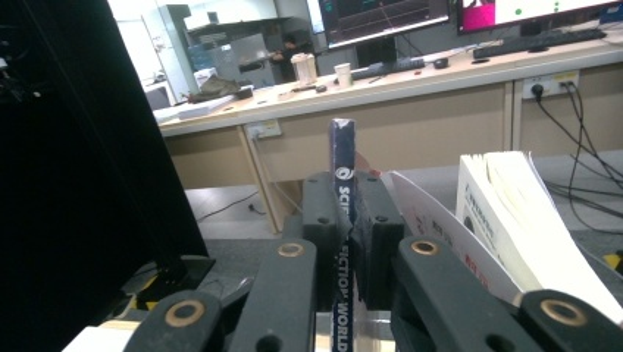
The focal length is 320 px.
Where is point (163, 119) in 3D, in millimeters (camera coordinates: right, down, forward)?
(-833, -322, 1796)

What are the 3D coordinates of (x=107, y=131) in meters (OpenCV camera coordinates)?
(-0.841, -0.187, 1.312)

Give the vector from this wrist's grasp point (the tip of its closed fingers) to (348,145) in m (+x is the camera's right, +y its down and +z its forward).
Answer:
(0.002, -0.016, -0.017)

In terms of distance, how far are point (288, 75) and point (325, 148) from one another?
341.7 cm

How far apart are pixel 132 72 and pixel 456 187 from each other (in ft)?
5.771

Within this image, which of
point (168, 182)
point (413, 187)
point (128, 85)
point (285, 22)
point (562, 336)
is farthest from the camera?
point (285, 22)

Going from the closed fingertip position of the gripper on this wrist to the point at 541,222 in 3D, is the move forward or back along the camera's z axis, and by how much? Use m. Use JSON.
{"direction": "forward", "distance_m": 0.027}

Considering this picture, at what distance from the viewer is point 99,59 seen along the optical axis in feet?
3.935

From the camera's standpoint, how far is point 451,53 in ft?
5.157

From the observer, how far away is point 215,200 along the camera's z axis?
2.479 meters

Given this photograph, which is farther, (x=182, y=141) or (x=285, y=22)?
(x=285, y=22)

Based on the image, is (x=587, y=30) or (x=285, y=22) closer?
(x=587, y=30)

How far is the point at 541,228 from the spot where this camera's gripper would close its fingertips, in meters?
0.094

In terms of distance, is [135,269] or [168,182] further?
[135,269]

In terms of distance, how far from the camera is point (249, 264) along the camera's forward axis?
64.54 inches

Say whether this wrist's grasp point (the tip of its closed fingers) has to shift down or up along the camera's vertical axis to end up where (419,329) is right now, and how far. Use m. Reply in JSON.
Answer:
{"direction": "down", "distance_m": 0.026}

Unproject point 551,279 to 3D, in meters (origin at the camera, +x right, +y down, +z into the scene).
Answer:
(0.085, 0.037, 0.113)

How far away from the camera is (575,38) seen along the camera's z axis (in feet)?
3.937

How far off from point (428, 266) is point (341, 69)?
4.928 ft

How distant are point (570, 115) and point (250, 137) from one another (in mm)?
1353

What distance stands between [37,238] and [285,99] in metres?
1.145

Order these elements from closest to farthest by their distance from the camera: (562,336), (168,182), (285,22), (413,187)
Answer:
(562,336) < (413,187) < (168,182) < (285,22)

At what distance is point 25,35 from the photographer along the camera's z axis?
113.6 centimetres

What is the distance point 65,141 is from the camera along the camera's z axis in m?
1.281

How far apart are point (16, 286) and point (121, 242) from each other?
433mm

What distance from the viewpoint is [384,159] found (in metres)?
1.503

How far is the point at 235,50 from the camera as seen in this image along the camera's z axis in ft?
15.157
